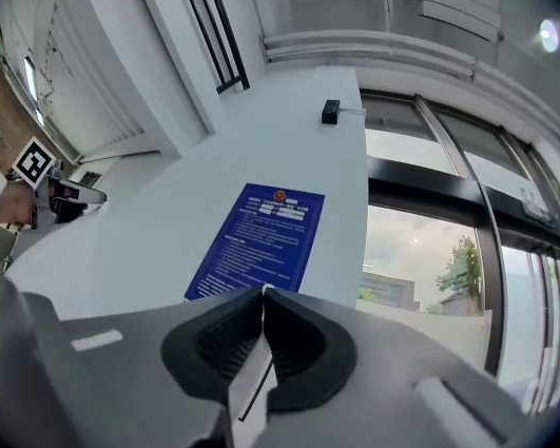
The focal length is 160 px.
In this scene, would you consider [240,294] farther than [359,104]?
No

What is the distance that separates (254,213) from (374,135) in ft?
4.723

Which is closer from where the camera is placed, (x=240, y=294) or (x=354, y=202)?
(x=240, y=294)

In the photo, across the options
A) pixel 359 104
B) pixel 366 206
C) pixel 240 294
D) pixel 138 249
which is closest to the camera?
pixel 240 294

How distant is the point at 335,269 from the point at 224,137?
94.6 centimetres

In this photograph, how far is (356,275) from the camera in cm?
38.3

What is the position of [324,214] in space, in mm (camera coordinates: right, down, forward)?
(135, -28, 480)

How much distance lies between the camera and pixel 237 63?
120.9cm

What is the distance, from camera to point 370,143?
1.170 metres

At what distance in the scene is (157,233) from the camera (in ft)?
1.864

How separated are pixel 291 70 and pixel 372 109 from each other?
1266 millimetres

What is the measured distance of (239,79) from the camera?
1323 millimetres

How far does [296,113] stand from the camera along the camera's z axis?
0.866 meters

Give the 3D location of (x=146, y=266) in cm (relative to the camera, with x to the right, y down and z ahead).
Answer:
(-51.0, 17.3, 49.4)

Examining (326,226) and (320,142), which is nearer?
(326,226)

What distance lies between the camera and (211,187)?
640 millimetres

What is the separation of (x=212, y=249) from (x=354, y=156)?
640 mm

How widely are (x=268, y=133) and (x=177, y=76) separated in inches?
27.62

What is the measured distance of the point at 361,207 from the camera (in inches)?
18.69

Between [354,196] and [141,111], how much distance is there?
1182 mm

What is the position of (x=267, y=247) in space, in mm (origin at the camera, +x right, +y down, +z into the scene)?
(-36, 67, 453)

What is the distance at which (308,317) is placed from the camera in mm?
78

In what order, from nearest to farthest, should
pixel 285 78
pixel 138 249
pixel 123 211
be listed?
pixel 138 249 → pixel 123 211 → pixel 285 78
